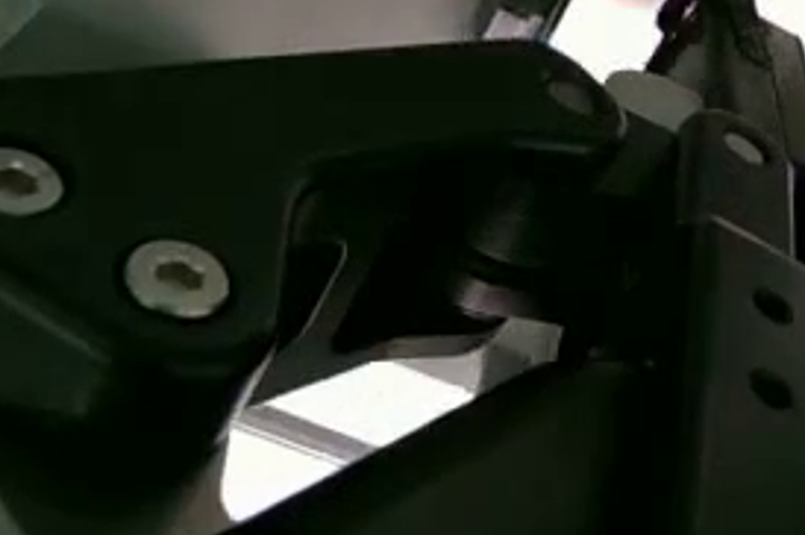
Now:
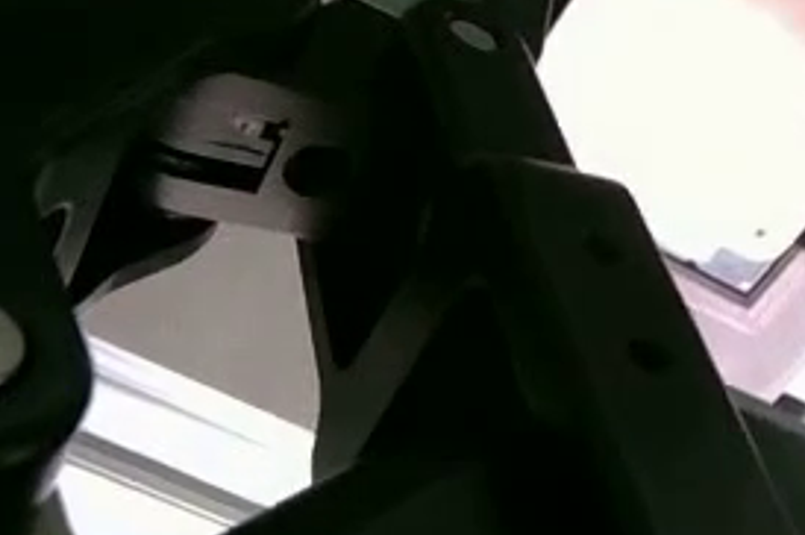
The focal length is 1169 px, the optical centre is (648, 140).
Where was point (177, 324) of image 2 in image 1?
hidden
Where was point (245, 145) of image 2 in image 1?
moved
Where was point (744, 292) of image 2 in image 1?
hidden
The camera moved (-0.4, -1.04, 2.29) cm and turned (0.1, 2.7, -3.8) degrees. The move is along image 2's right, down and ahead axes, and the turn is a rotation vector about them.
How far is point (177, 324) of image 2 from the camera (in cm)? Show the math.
Same point in image 1: hidden, so can't triangulate
Estimated depth ≈ 19.1 cm
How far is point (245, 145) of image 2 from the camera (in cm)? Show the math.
Same point in image 1: it moved, so can't triangulate
Estimated depth ≈ 10.5 cm
